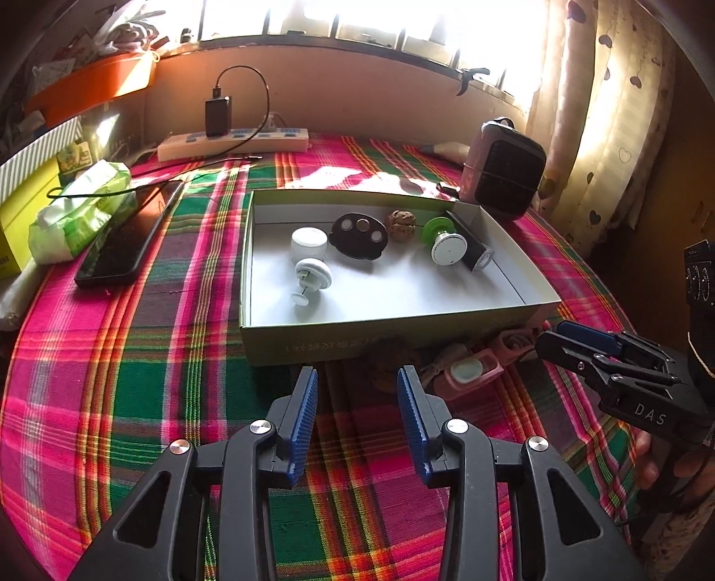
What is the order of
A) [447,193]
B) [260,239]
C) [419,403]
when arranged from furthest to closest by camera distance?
[447,193] > [260,239] > [419,403]

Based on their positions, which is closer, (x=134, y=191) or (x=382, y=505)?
(x=382, y=505)

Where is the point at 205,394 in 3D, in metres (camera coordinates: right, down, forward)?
(-0.082, 0.049, 0.127)

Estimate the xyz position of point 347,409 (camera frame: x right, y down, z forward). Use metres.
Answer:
(-0.005, 0.056, 0.139)

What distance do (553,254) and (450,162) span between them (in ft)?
0.973

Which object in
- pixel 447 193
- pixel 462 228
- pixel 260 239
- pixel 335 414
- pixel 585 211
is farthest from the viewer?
pixel 585 211

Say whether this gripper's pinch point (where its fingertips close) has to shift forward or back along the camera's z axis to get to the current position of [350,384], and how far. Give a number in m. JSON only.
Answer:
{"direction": "forward", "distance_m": 0.019}

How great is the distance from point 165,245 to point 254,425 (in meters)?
0.199

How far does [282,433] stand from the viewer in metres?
0.076

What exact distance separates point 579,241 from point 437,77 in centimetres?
71.8

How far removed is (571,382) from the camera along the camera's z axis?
17.7cm

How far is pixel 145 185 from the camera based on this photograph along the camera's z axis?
232 mm

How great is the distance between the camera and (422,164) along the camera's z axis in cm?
45.3

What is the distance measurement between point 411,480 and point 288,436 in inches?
3.22

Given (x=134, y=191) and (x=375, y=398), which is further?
(x=134, y=191)

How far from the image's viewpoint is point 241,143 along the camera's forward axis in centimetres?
33.6

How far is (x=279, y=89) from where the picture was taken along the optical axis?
16.07 inches

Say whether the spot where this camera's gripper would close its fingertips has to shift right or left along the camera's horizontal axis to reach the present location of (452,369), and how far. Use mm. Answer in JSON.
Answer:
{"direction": "right", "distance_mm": 52}

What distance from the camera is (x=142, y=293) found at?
0.157m

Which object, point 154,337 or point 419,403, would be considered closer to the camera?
point 419,403

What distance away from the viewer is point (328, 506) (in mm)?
103

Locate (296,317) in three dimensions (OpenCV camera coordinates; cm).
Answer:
(-3.8, 0.8, 16.9)

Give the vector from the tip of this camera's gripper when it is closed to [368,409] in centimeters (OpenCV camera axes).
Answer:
(0.6, 2.2, 1.0)

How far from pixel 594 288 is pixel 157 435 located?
511 millimetres

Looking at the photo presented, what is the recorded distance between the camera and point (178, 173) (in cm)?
28.8

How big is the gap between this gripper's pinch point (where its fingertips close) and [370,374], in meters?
0.020

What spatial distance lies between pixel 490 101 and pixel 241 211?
637 millimetres
